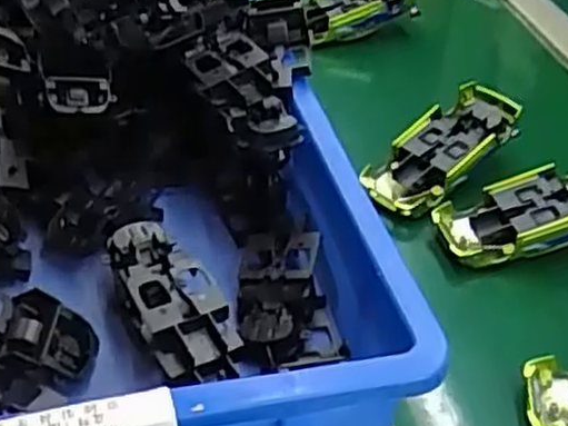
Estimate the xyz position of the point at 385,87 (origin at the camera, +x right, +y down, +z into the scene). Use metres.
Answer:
(0.103, -0.128, 0.843)

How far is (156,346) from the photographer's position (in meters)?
0.429

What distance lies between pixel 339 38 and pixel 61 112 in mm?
342

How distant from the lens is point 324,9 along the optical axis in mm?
760

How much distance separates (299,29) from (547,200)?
0.674 feet

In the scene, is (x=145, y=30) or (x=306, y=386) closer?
(x=306, y=386)

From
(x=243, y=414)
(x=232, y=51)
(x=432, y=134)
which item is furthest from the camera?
(x=432, y=134)

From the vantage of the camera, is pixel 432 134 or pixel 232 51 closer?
pixel 232 51

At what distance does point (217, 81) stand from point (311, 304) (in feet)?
0.499

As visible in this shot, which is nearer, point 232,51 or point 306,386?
point 306,386

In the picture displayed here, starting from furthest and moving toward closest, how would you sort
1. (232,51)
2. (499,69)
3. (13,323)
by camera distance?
(499,69) → (232,51) → (13,323)

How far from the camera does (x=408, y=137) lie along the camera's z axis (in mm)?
601

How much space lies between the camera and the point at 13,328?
41.9 cm

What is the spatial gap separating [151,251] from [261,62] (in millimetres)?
137

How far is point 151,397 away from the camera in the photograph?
33.4 centimetres

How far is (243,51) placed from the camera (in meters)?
0.519

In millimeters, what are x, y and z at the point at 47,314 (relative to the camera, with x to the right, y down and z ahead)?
(-122, 52, 426)

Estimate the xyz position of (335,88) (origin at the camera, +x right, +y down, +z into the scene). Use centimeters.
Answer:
(4.7, -11.5, 76.6)

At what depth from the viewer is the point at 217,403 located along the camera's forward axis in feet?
1.101

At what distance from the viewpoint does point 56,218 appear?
19.85 inches

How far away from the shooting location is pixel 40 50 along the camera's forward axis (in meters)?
0.554

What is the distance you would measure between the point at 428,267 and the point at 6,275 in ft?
0.879

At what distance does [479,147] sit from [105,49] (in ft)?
0.876
